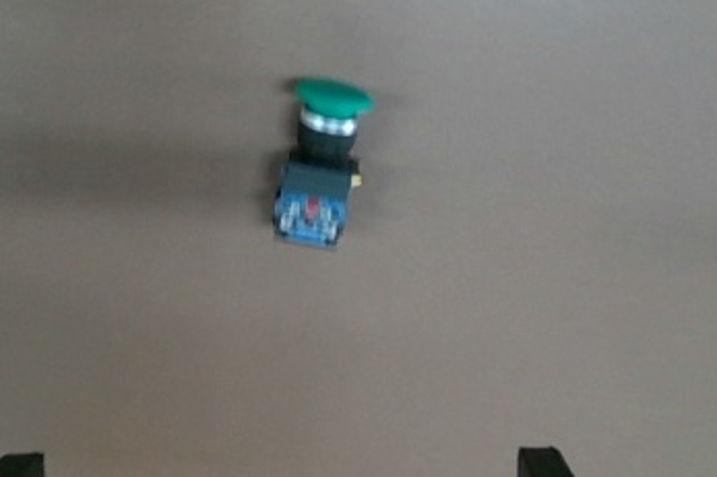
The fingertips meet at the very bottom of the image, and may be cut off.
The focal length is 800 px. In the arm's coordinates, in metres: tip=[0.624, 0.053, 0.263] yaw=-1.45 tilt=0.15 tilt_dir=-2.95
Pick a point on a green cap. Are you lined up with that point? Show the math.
Green cap: pixel (333, 98)
Where the gripper would land: (302, 171)
Offset right in the picture ≈ 0.015 m
Offset up in the picture ≈ 0.035 m
Picture right, in the arm's axes = (cos(yaw), sin(yaw)) = (cos(-1.45), sin(-1.45)) = (0.121, -0.993)
Picture up, in the arm's axes = (-sin(yaw), cos(yaw)) = (0.993, 0.121)
Move = offset right × picture right + offset up × picture up = 0.015 × (0.121, -0.993) + 0.035 × (0.993, 0.121) = (0.037, -0.011) m
New position = tip + move = (0.624, 0.053) + (0.037, -0.011) = (0.661, 0.042) m
Length of the move = √(0.037² + (-0.011)²) = 0.039 m
Lined up (within 0.02 m)? 0.039 ≥ 0.02, so no
